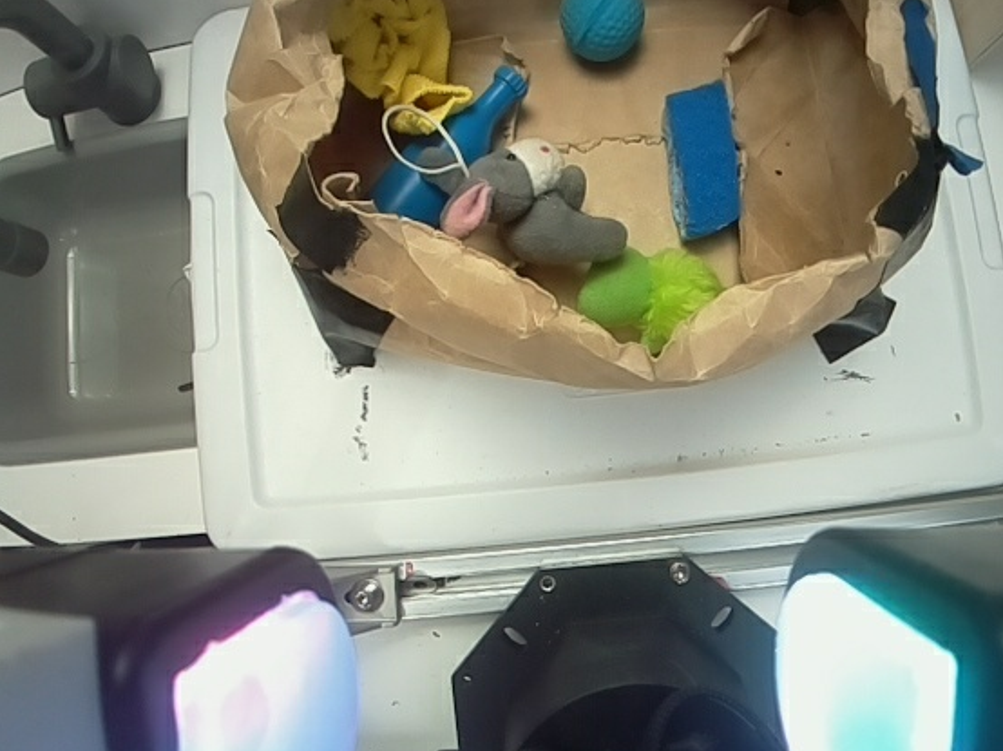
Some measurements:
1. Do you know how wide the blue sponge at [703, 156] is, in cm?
Approximately 3.0 centimeters.
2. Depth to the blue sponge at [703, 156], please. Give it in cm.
Approximately 26.2 centimeters.
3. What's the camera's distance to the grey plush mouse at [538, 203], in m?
Approximately 0.229 meters.
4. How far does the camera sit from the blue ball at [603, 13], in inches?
Approximately 10.2 inches.
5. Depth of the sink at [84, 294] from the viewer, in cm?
Approximately 37.3 centimeters.
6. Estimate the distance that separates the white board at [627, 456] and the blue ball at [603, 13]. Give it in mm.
Approximately 200 millimeters.
